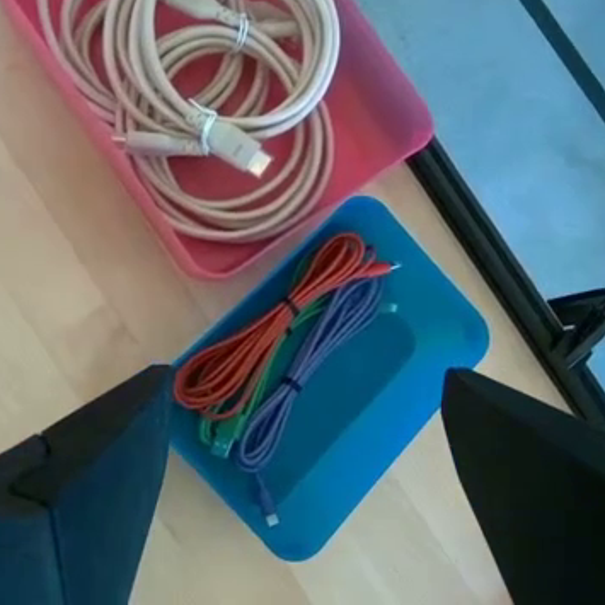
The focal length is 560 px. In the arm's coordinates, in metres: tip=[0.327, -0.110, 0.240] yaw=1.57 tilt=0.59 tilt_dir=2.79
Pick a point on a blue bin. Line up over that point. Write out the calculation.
Blue bin: at (368, 399)
Spot straight below the gripper: (195, 397)
Error right in the picture ~ 0.123 m
Error up in the picture ~ 0.000 m
Picture right, in the arm's axes = (cos(yaw), sin(yaw)) = (cos(1.57), sin(1.57)) = (0.001, 1.000)
Picture up, in the arm's axes = (-sin(yaw), cos(yaw)) = (-1.000, 0.001)
Move = error right * picture right + error up * picture up = 0.123 * (0.001, 1.000) + 0.000 * (-1.000, 0.001) = (0.000, 0.123) m
Goal = tip + move = (0.327, -0.110) + (0.000, 0.123) = (0.327, 0.013) m
Length of the move = sqrt(0.000**2 + 0.123**2) = 0.123 m
Already lined up (within 0.02 m)? 0.123 >= 0.02, so no
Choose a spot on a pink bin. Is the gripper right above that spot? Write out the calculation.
Pink bin: at (384, 128)
Spot straight below the gripper: (195, 397)
Error right in the picture ~ 0.131 m
Error up in the picture ~ 0.191 m
Picture right, in the arm's axes = (cos(yaw), sin(yaw)) = (cos(1.57), sin(1.57)) = (0.001, 1.000)
Picture up, in the arm's axes = (-sin(yaw), cos(yaw)) = (-1.000, 0.001)
Move = error right * picture right + error up * picture up = 0.131 * (0.001, 1.000) + 0.191 * (-1.000, 0.001) = (-0.191, 0.131) m
Goal = tip + move = (0.327, -0.110) + (-0.191, 0.131) = (0.136, 0.021) m
Length of the move = sqrt((-0.191)**2 + 0.131**2) = 0.232 m
Lined up (within 0.02 m)? 0.232 >= 0.02, so no
